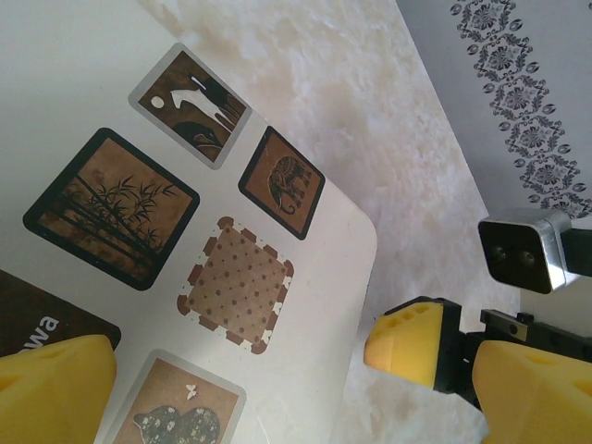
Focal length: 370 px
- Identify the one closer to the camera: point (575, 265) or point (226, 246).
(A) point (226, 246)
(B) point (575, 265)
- (A)
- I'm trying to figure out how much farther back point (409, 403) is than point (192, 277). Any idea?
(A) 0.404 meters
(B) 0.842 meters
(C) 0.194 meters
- (C)
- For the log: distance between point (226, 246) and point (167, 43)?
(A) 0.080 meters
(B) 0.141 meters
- (A)
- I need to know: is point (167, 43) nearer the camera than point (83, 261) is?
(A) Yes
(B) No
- (B)
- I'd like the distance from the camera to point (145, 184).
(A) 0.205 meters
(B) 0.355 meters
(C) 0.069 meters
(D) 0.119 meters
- (D)
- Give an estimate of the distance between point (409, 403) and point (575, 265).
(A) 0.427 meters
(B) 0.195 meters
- (B)
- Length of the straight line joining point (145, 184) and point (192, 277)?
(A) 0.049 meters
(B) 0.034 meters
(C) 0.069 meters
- (B)
